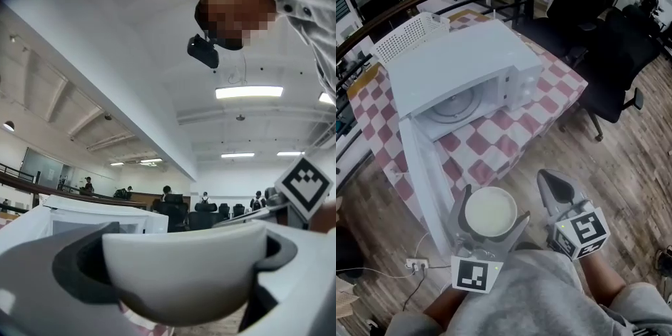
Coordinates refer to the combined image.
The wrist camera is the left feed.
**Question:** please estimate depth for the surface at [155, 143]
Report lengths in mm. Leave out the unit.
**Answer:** 2157

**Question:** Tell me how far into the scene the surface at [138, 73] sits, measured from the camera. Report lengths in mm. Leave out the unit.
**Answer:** 1559

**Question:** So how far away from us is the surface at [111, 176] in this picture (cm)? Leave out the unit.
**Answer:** 569.0

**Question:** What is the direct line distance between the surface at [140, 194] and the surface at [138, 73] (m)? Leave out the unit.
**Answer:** 4.905

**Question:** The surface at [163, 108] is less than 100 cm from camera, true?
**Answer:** Nope

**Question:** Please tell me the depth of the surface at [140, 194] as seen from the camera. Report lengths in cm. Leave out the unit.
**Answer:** 533.7

